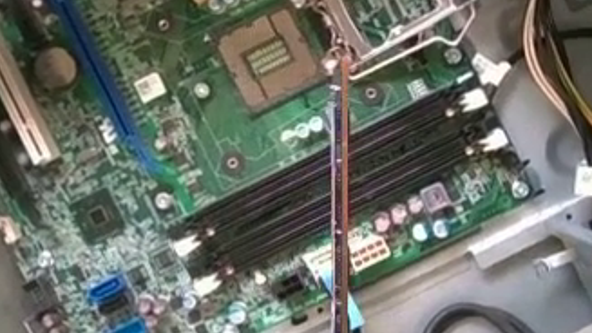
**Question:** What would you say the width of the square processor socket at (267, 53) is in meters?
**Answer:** ~0.039m

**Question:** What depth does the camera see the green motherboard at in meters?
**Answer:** ~0.350m

